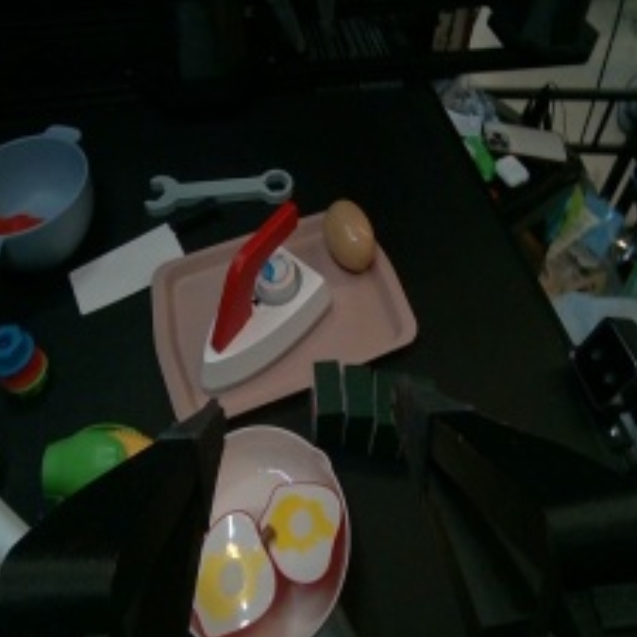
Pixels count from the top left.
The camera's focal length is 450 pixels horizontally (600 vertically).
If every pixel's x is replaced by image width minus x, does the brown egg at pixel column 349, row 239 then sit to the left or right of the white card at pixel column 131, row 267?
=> left
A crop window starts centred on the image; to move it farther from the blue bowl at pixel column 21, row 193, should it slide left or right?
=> right
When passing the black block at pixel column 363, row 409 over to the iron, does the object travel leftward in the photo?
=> yes
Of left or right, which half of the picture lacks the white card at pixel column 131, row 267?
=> right
